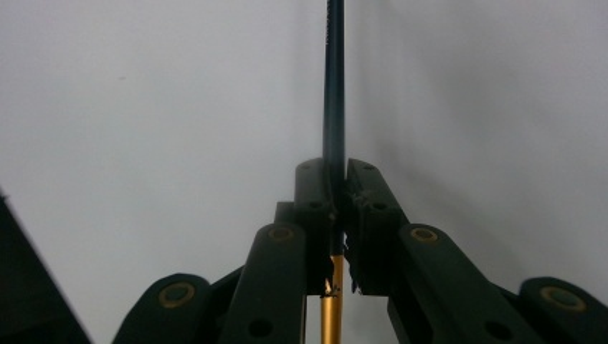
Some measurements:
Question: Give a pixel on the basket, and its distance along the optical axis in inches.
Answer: I can't spot any basket.

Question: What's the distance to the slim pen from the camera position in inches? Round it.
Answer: About 3in

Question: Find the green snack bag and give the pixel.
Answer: This photo doesn't show any green snack bag.

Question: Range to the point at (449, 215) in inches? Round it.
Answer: About 5in

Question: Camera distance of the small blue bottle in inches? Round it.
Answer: No small blue bottle in view, so I can't say.

